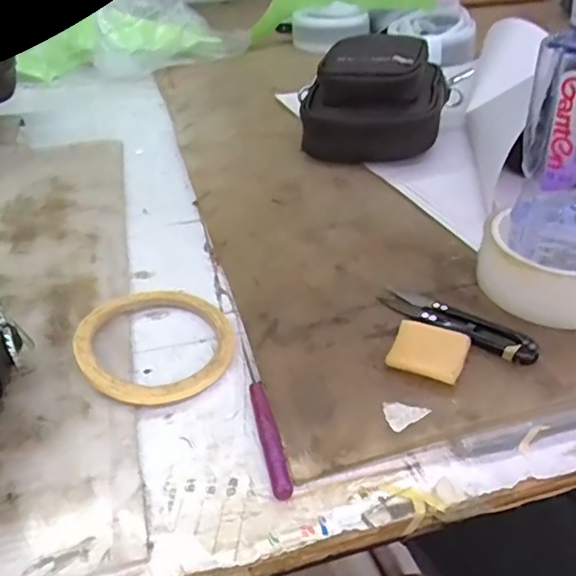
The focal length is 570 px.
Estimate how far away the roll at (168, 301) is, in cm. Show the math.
Edge pixels: (72, 347), (236, 347)
Physical span ≈ 10.0 cm
Span in pixels = 236 − 72 = 164 px
Depth = focal length × physical span ÷ span in pixels = 570 × 10.0 ÷ 164 = 34.8 cm
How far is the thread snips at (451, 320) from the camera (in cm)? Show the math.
Edge pixels: (383, 294), (538, 356)
Physical span ≈ 9.9 cm
Span in pixels = √((538 − 383)² + (356 − 294)²) = 167 px
Depth = focal length × physical span ÷ span in pixels = 570 × 9.9 ÷ 167 = 33.8 cm
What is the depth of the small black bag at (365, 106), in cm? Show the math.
Edge pixels: (301, 100), (448, 99)
Physical span ≈ 13.9 cm
Span in pixels = √((448 − 301)² + (100 − 99)²) = 147 px
Depth = focal length × physical span ÷ span in pixels = 570 × 13.9 ÷ 147 = 53.9 cm
